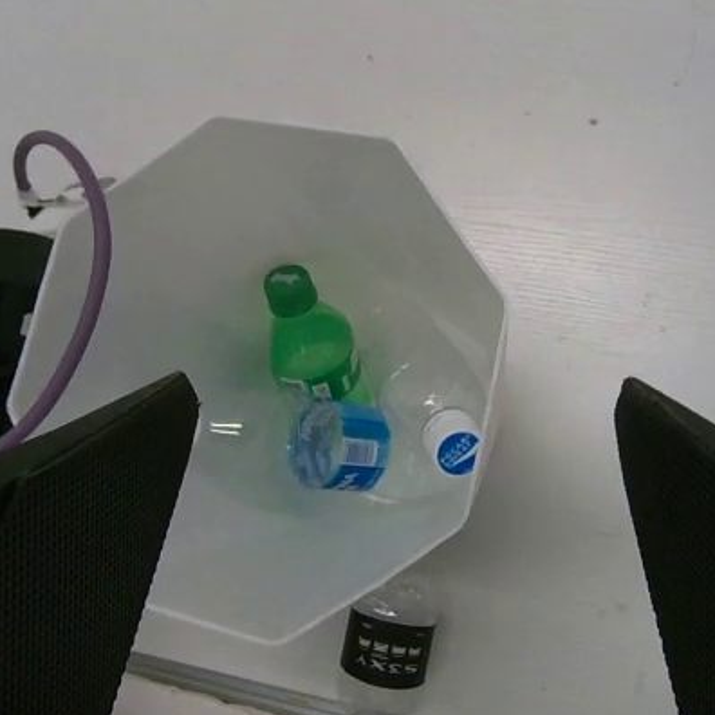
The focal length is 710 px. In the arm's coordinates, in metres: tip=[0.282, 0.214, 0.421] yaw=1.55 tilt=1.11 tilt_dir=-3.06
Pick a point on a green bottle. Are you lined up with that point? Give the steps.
Green bottle: at (313, 340)
Spot straight below the gripper: (529, 444)
Error right in the picture ≈ -0.128 m
Error up in the picture ≈ 0.062 m
Picture right, in the arm's axes = (cos(yaw), sin(yaw)) = (cos(1.55), sin(1.55)) = (0.021, 1.000)
Picture up, in the arm's axes = (-sin(yaw), cos(yaw)) = (-1.000, 0.021)
Move = error right × picture right + error up × picture up = -0.128 × (0.021, 1.000) + 0.062 × (-1.000, 0.021) = (-0.065, -0.127) m
Goal = tip + move = (0.282, 0.214) + (-0.065, -0.127) = (0.217, 0.087) m
Distance to move = √((-0.065)² + (-0.127)²) = 0.143 m
Lined up (within 0.02 m)? 0.143 ≥ 0.02, so no
